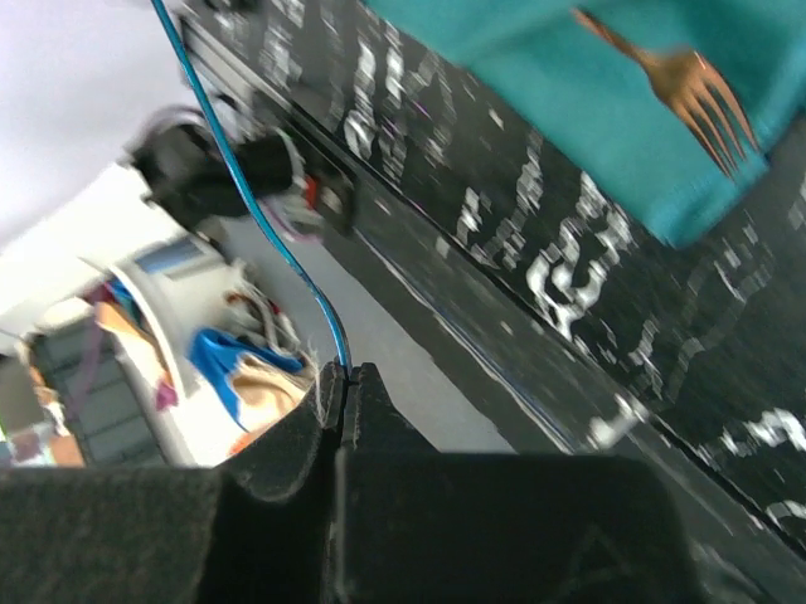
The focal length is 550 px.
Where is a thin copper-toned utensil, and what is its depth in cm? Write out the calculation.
Pixel: (689, 87)
Endpoints: (653, 91), (694, 51)
Size in pixels = √((694 - 653)² + (91 - 51)²) = 57 px
True size ≈ 2.1 cm
Depth = focal length · true size / size in pixels = 550 · 2.1 / 57 = 20.3 cm
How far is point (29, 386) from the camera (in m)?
1.018
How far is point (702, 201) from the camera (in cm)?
22.0
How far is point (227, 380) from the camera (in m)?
0.753
